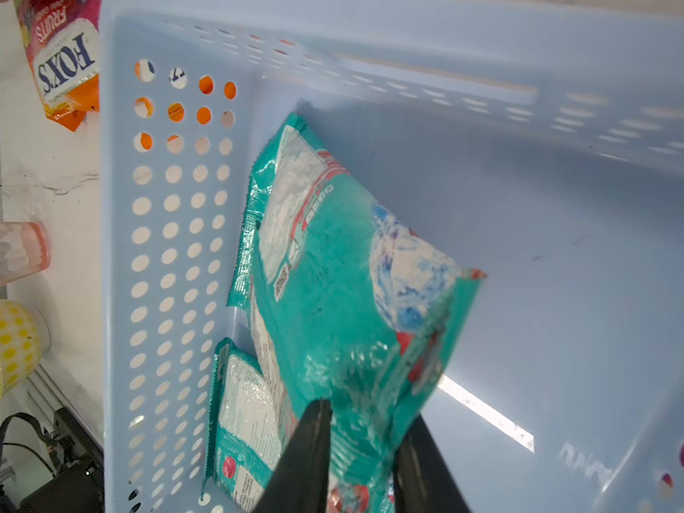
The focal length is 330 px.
**How far is the basket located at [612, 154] from me, looking through this camera?
(a) 12.5 centimeters
(b) 17.5 centimeters**
(a) 12.5 centimeters

**I'm trying to aim at the basket — tell me the sideways and up/down shift.
(a) right: 9.6 centimeters and up: 5.6 centimeters
(b) left: 9.6 centimeters and up: 5.6 centimeters
(c) left: 9.6 centimeters and down: 5.6 centimeters
(d) right: 9.6 centimeters and down: 5.6 centimeters**
(a) right: 9.6 centimeters and up: 5.6 centimeters

